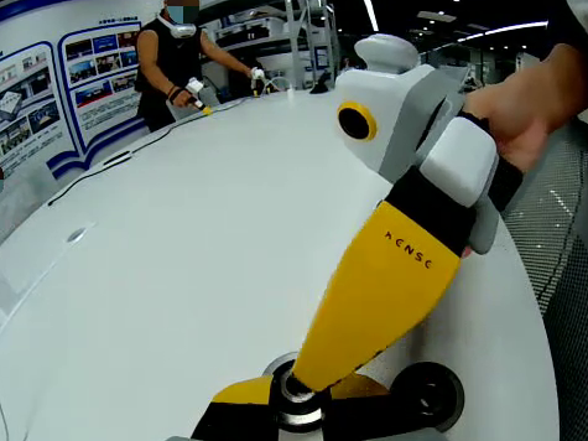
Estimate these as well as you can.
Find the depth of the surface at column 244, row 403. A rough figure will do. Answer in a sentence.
Looking through the camera, the surface at column 244, row 403 is about 8 cm away.
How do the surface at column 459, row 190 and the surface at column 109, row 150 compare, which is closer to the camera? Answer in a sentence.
In the comparison between the surface at column 459, row 190 and the surface at column 109, row 150, the closer to the camera is the surface at column 459, row 190.
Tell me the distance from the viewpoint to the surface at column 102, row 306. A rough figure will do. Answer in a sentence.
The surface at column 102, row 306 has a depth from the camera of 19 cm.
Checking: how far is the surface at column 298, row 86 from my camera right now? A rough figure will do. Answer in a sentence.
The camera's distance to the surface at column 298, row 86 comes out to 218 cm.
